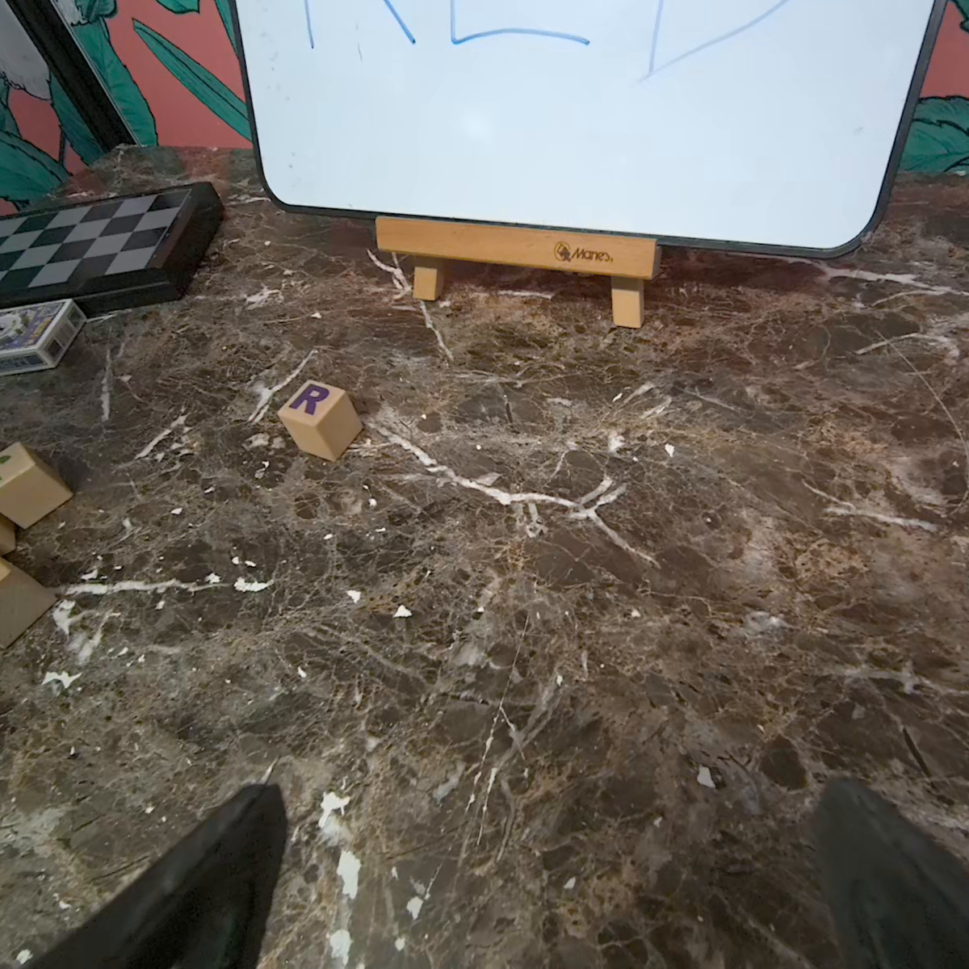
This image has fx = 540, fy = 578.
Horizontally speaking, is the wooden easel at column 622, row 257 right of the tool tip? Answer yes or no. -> yes
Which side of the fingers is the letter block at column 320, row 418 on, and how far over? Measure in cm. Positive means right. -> -12.9
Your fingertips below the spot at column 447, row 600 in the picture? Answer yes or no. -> yes
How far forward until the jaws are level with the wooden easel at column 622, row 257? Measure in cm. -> 28.8
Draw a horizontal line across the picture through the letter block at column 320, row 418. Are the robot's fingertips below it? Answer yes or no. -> yes
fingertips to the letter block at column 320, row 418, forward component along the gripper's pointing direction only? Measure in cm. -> 23.2
